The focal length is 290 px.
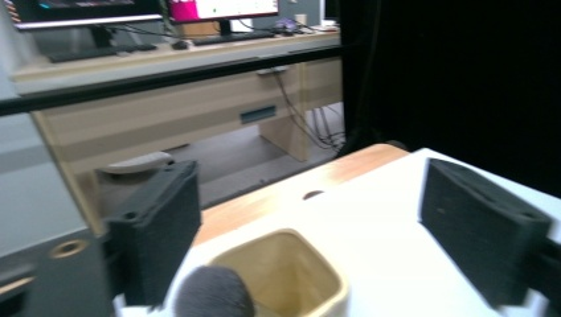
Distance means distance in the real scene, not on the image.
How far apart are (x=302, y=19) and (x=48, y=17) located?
1.356 meters

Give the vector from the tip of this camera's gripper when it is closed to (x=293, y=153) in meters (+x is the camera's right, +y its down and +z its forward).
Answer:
(0.070, -0.038, 1.789)

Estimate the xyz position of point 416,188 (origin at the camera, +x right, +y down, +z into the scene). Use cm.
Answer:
(21.0, 4.6, 44.5)

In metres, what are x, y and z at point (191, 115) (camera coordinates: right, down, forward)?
(-0.431, -0.206, 1.377)

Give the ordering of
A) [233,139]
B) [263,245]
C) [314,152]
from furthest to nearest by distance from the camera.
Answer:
[233,139] > [314,152] > [263,245]

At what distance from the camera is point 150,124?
1.300m

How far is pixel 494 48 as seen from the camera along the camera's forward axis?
1.028m

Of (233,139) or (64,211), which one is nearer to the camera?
(64,211)

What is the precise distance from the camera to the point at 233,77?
4.575ft

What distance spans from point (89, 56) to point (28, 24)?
0.298 meters

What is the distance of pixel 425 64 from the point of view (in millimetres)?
1296

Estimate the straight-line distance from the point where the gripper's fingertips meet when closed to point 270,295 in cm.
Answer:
17.3

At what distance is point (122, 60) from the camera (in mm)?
1154

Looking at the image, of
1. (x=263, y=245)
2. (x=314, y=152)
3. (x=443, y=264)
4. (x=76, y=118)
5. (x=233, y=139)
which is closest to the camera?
(x=263, y=245)

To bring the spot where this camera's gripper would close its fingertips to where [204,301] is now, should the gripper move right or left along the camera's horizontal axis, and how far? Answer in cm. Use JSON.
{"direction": "left", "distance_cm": 4.3}

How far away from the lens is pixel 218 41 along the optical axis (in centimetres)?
145.4

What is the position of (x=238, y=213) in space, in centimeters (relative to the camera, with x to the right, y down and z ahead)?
(-6.6, 8.6, 44.8)

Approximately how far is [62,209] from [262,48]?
1.145m

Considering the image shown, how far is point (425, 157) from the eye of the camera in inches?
20.59

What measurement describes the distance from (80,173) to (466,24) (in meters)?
1.755

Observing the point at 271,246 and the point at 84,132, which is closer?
the point at 271,246

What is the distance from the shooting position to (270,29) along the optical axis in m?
1.650

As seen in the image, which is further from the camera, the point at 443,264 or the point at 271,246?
the point at 443,264

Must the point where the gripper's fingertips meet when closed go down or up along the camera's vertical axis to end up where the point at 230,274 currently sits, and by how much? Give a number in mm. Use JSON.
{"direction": "down", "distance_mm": 48}

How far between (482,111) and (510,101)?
110 millimetres

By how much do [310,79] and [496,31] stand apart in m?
0.851

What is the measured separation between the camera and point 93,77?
107.9 centimetres
